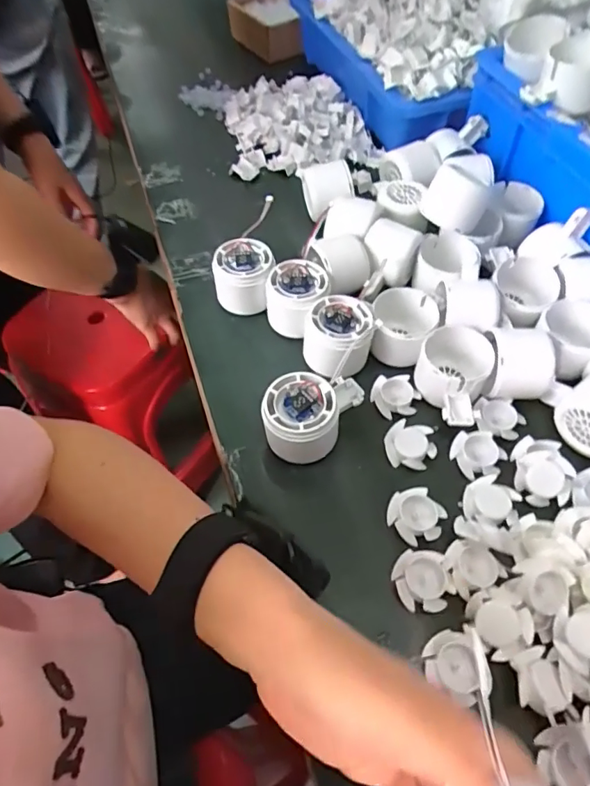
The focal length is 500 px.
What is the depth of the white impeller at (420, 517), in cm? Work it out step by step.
Endpoints: (393, 494), (439, 537)
True size ≈ 4.7 cm
Apparent size = √((439 - 393)² + (537 - 494)²) = 63 px
Distance = focal length × true size / apparent size = 500 × 4.7 / 63 = 37.3 cm
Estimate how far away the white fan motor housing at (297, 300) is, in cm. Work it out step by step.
Endpoints: (297, 258), (297, 339)
True size ≈ 7.6 cm
Apparent size = 339 - 258 = 81 px
Distance = focal length × true size / apparent size = 500 × 7.6 / 81 = 46.9 cm
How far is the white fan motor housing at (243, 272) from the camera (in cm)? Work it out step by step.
Endpoints: (243, 238), (243, 316)
True size ≈ 7.7 cm
Apparent size = 316 - 238 = 78 px
Distance = focal length × true size / apparent size = 500 × 7.7 / 78 = 49.4 cm
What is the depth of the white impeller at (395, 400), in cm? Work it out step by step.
Endpoints: (369, 397), (421, 397)
True size ≈ 4.5 cm
Apparent size = 421 - 369 = 52 px
Distance = focal length × true size / apparent size = 500 × 4.5 / 52 = 43.3 cm
